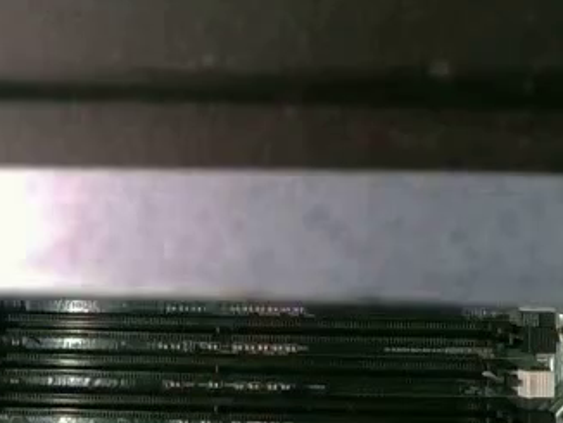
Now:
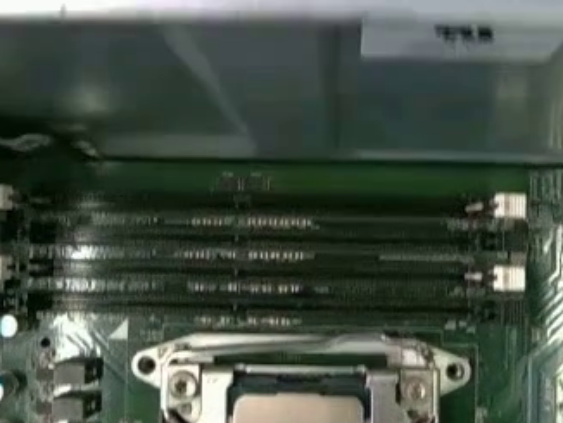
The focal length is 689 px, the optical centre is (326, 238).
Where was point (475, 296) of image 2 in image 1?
[495, 396]
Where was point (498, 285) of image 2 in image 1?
[523, 392]
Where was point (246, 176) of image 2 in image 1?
hidden
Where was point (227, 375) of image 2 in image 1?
out of view
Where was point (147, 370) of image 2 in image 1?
out of view
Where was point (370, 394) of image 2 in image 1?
out of view
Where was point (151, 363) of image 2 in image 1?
out of view
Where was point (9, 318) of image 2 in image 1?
out of view
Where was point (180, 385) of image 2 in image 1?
out of view
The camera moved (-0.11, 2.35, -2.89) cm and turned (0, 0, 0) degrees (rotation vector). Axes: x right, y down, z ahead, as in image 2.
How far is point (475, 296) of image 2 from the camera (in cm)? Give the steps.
Same point in image 1: (495, 396)
Lens distortion: small
Corrected for the turn = (495, 396) rotated by (0, 0, 0) degrees = (495, 396)
Disparity in y = 396 − 296 = 100 px
Pixels from centre = 396 − 238 = 158 px
Depth = (focal length × move down − pixels from centre × move ahead) / disparity = (689 × 2.35 − 158 × (-2.89)) / 100 = (1619.15 − (-456.62)) / 100 = 2075.77 / 100 = 20.8 cm
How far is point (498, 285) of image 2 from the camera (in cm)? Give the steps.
Same point in image 1: (523, 392)
Lens distortion: small
Corrected for the turn = (523, 392) rotated by (0, 0, 0) degrees = (523, 392)
Disparity in y = 392 − 285 = 107 px
Pixels from centre = 392 − 238 = 154 px
Depth = (focal length × move down − pixels from centre × move ahead) / disparity = (689 × 2.35 − 154 × (-2.89)) / 107 = (1619.15 − (-445.06)) / 107 = 2064.21 / 107 = 19.3 cm
